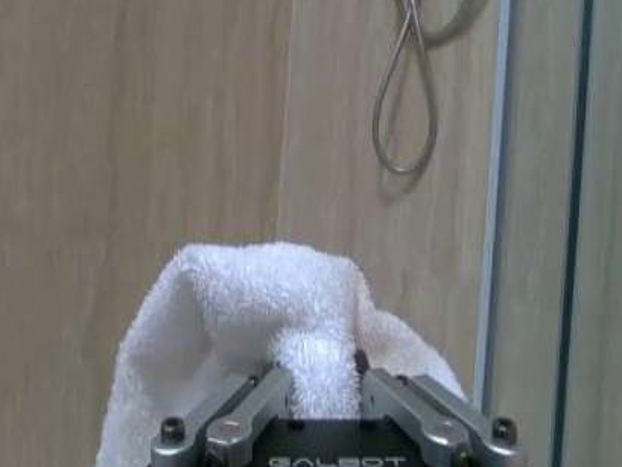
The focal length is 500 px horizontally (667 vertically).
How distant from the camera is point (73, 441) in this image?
0.954 m

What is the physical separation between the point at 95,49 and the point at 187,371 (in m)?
0.874

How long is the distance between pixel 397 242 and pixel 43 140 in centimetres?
68.5

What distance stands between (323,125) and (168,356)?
95.0 cm

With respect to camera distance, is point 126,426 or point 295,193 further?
point 295,193

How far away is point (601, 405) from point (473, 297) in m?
0.217

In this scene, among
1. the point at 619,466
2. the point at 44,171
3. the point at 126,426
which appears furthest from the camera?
the point at 44,171

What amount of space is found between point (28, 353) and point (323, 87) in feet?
2.394

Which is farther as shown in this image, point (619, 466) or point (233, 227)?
point (233, 227)

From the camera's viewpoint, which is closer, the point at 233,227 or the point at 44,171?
the point at 44,171

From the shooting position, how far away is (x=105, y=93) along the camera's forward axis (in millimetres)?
949

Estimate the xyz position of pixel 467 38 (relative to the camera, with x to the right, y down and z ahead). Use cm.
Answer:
(28.6, -26.8, 89.6)

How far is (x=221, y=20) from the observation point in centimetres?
110.6

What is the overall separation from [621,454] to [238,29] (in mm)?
946

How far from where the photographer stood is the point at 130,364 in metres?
0.202

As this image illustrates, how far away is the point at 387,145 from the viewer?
100.5cm

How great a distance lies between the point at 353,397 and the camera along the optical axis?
0.173 metres

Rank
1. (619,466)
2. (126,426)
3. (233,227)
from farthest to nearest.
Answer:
(233,227)
(619,466)
(126,426)

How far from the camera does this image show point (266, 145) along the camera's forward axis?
3.956 feet

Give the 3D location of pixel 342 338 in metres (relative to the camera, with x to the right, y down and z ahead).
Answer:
(0.011, 0.029, 0.182)

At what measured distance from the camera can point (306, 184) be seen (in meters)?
1.147

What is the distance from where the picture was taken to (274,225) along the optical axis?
4.007ft

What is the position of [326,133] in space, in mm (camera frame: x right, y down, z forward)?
(34, -172, 1113)
